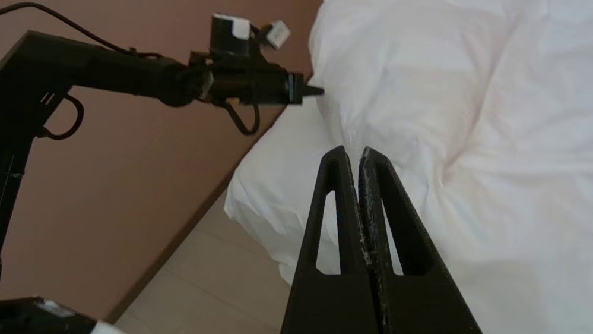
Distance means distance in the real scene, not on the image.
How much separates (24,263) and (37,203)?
0.618 feet

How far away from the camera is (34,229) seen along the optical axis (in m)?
1.228

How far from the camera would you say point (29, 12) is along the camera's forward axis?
112.0 centimetres

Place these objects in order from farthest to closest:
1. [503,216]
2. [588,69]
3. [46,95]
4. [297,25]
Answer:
[297,25] > [588,69] > [46,95] > [503,216]

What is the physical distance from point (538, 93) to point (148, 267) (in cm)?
144.2

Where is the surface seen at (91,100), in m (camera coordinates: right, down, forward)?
(-0.645, -0.209, 1.274)

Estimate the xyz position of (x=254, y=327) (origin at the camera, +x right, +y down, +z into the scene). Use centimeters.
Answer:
(-13.2, 51.0, 121.7)

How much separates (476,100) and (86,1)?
1.207 meters

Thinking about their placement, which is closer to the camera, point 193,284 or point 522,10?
point 522,10

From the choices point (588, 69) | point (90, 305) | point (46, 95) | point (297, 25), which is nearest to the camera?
point (46, 95)

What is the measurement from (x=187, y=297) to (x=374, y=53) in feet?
3.756

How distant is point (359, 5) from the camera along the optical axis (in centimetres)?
82.3

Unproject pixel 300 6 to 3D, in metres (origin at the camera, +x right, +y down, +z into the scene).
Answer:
(0.023, -0.773, 1.869)

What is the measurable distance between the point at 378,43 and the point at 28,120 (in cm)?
53.5

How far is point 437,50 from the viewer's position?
1.955ft

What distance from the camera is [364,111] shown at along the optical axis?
0.581 meters

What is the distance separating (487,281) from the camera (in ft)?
1.295

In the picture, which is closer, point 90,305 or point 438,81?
point 438,81

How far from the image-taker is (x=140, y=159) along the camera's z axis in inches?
55.92

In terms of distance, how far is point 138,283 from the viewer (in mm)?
1513

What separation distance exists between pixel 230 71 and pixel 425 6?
399 millimetres

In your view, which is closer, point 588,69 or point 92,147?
point 588,69

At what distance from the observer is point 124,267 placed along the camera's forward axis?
4.754 ft
